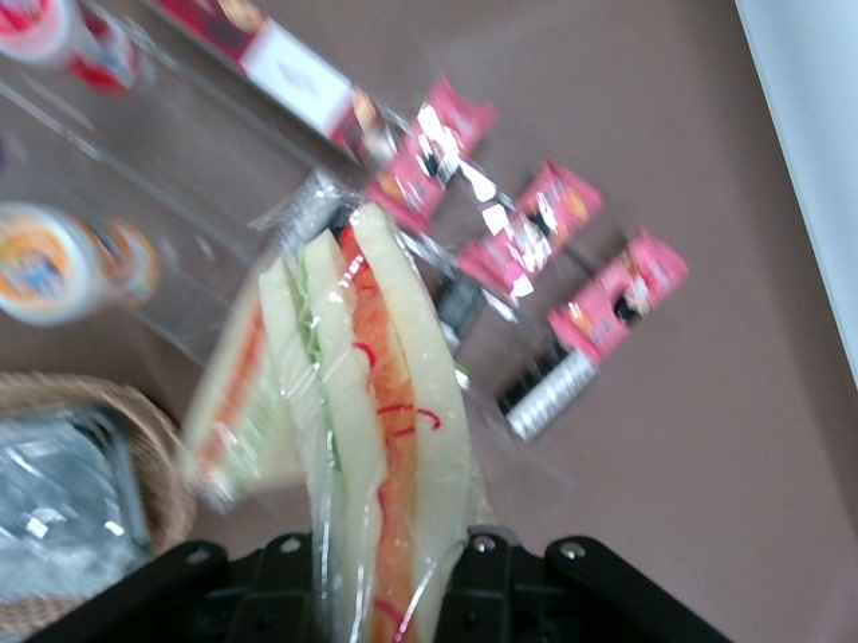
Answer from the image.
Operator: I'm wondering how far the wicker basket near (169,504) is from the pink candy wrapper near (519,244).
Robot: about 401 mm
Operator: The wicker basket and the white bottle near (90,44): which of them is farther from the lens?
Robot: the wicker basket
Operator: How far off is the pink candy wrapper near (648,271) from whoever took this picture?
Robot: about 439 mm
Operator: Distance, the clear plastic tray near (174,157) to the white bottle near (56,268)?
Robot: about 252 mm
